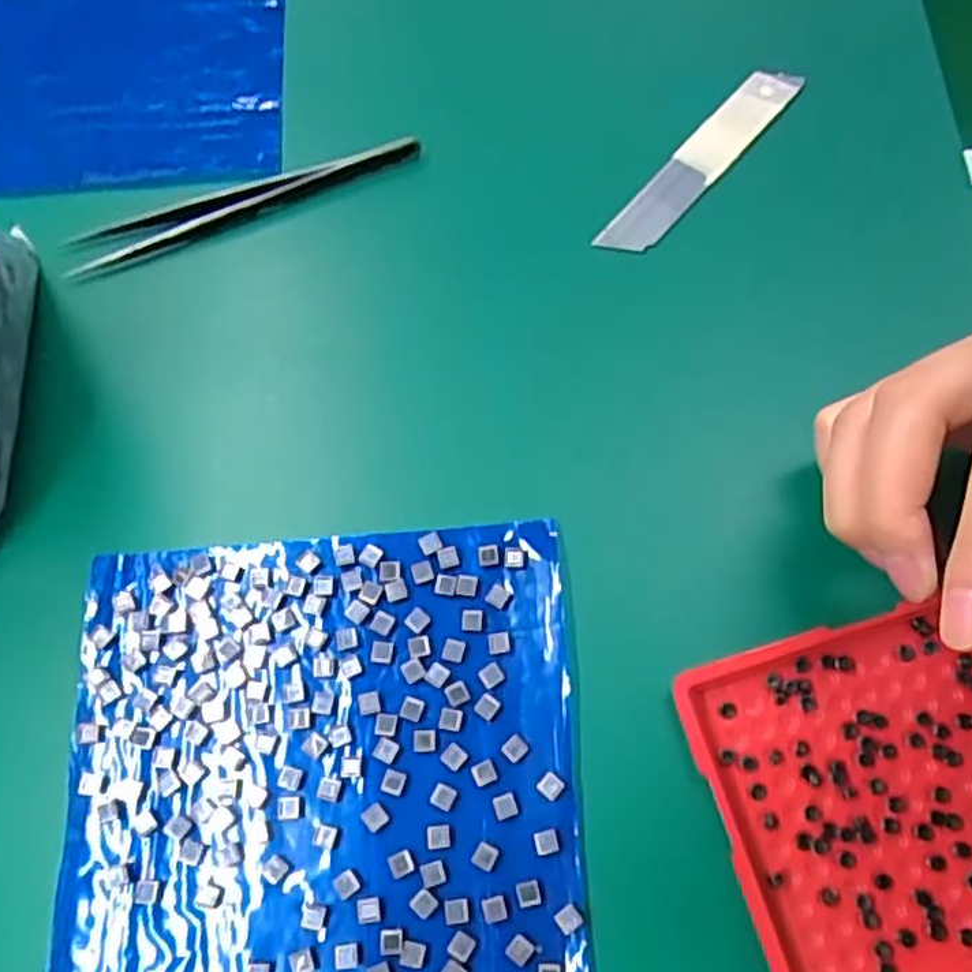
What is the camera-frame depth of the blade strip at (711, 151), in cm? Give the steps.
Opposite edges: (784, 73), (616, 251)
Actual size parallel to the image plane ≈ 8.8 cm
Size in pixels = √((784 − 616)² + (251 − 73)²) = 245 px
Focal length ≈ 820 px
Depth = focal length × actual size / size in pixels = 820 × 8.8 / 245 = 29.5 cm
